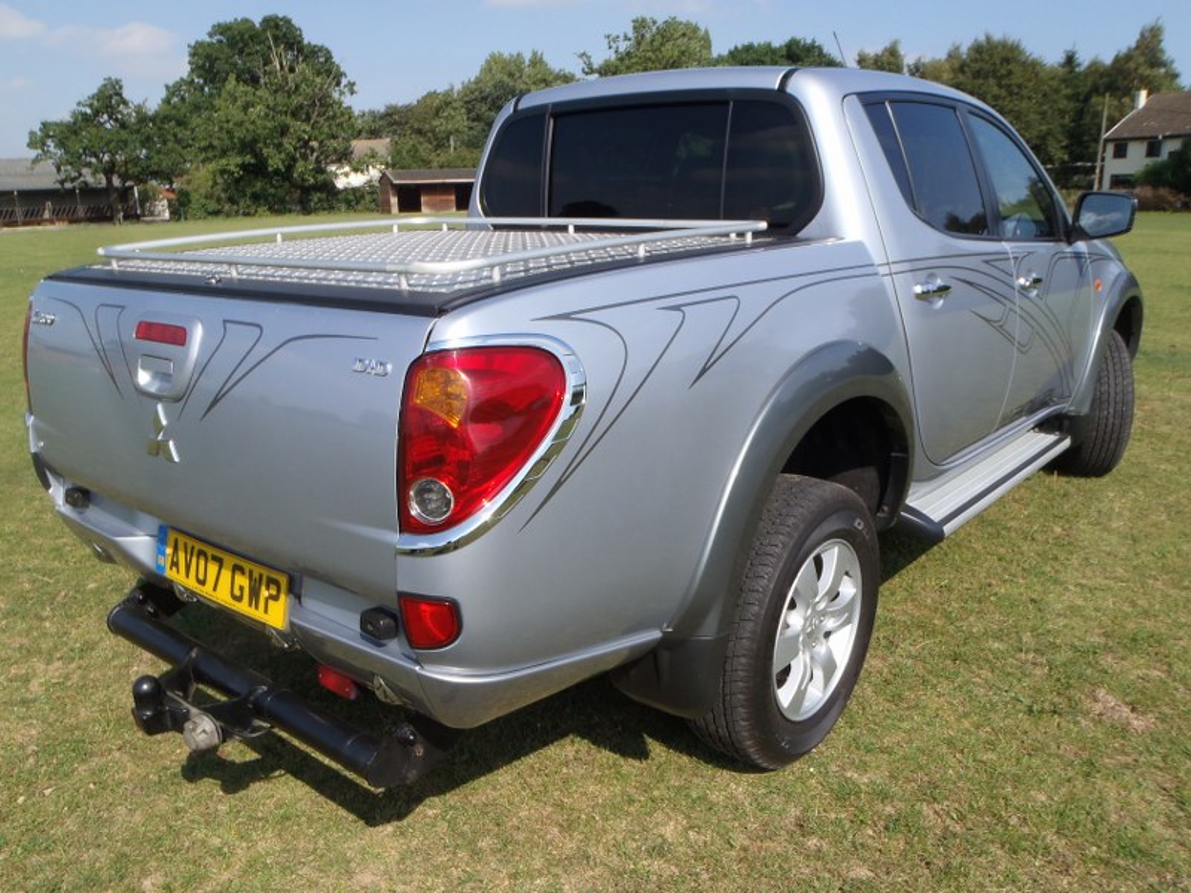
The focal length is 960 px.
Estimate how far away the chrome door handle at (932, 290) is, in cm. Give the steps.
Opposite edges: (913, 293), (951, 285)
Actual span ≈ 11.0 cm
Span in pixels = √((951 - 913)² + (293 - 285)²) = 39 px
Depth = focal length · actual span / span in pixels = 960 · 11.0 / 39 = 270.8 cm
